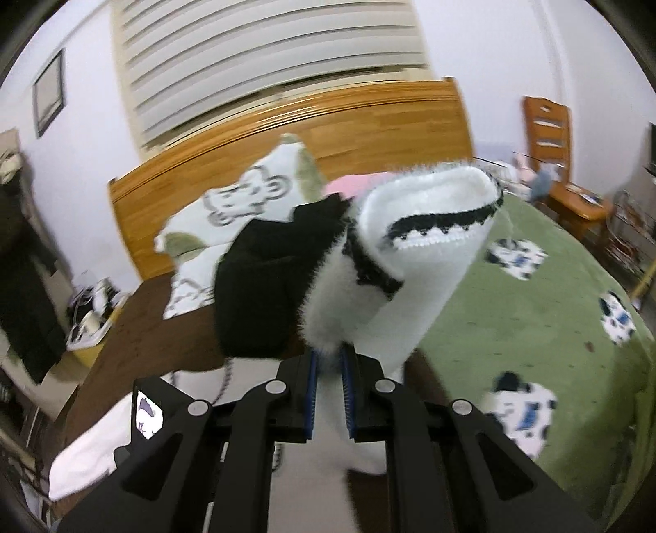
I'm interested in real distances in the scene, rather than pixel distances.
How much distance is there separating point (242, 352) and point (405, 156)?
780 millimetres

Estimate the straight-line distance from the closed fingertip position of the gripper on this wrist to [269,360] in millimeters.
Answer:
355

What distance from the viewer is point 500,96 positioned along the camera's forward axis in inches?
28.01

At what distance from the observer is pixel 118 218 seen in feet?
2.614

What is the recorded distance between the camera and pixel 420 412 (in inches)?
2.45

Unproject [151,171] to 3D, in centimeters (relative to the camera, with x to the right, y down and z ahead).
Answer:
(-66.5, -39.1, 73.9)

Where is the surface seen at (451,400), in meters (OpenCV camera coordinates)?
(0.148, 0.149, 0.245)

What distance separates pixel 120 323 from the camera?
2.265 feet

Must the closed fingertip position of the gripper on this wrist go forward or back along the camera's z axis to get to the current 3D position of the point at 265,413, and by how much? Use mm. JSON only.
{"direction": "back", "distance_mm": 66}

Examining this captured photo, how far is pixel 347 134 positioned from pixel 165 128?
69.1cm

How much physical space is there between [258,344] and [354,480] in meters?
0.302

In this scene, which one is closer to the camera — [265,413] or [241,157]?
[265,413]

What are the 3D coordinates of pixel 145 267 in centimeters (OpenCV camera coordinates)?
(-77.9, -2.8, 89.4)

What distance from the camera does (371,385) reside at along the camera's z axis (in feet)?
0.261

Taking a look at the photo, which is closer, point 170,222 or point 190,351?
point 190,351

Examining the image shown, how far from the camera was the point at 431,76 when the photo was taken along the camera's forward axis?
69.2cm

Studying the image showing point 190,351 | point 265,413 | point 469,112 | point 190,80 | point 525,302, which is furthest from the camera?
point 469,112

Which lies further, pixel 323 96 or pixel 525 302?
pixel 323 96

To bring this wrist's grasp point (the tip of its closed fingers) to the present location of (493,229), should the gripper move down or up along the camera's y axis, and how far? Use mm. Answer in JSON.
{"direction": "up", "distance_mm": 115}

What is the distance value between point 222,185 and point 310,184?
1.037 feet

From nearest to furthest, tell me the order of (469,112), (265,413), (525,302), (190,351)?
1. (265,413)
2. (525,302)
3. (190,351)
4. (469,112)

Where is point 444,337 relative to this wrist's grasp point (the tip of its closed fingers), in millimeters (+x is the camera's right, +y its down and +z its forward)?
(160, 49, 179)

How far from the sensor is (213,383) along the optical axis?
1.417 ft

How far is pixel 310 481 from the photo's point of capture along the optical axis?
0.258 meters

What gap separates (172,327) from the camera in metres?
0.618

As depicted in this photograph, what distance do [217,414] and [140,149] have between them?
3.765 feet

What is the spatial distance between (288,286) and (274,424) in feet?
1.376
